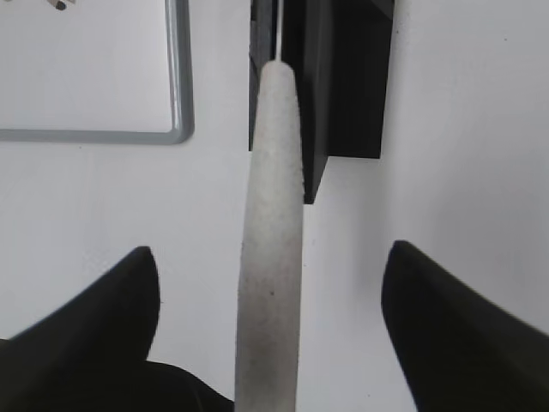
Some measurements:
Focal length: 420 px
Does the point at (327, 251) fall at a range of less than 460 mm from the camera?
Yes
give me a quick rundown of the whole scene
A long pale grey tapered object runs up the middle of the view, between two blurry dark gripper fingers. Behind it is a black blocky object on a white surface. At the top left is part of a white panel or tray with a grey rounded border.
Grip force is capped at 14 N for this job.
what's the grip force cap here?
14 N
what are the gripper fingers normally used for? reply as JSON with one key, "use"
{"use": "grasping and holding objects"}
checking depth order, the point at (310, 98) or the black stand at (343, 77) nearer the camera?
The point at (310, 98)
